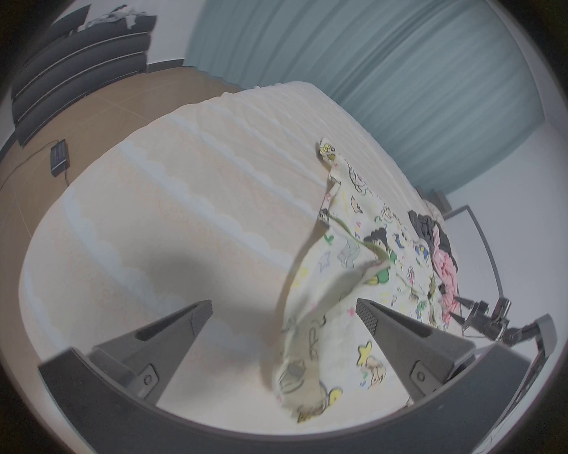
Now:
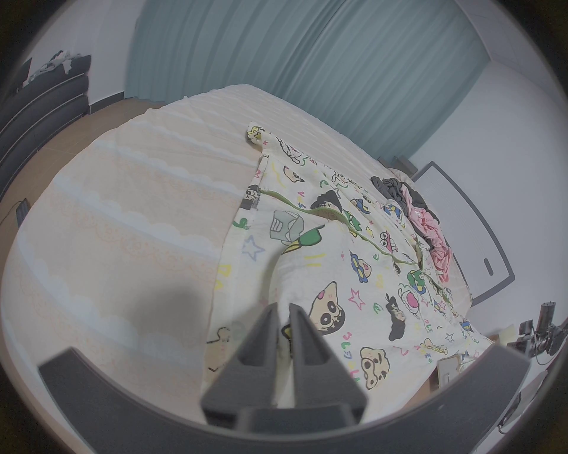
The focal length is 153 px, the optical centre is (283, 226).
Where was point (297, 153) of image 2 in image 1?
[361, 182]
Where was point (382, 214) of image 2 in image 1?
[413, 252]
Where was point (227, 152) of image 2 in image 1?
[303, 166]
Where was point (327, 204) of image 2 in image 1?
[378, 242]
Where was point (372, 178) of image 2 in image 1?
[410, 212]
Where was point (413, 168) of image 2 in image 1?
[447, 206]
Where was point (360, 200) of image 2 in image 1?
[399, 236]
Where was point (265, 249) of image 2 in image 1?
[329, 272]
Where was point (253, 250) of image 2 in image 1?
[321, 272]
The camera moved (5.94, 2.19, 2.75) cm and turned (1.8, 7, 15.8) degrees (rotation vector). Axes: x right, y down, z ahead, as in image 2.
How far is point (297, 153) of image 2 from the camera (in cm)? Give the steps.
Same point in image 1: (361, 182)
Lens distortion: too large to triangulate
Estimated depth ≈ 24.7 cm
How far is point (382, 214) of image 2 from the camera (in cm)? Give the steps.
Same point in image 1: (413, 252)
Lens distortion: too large to triangulate
Estimated depth ≈ 30.0 cm
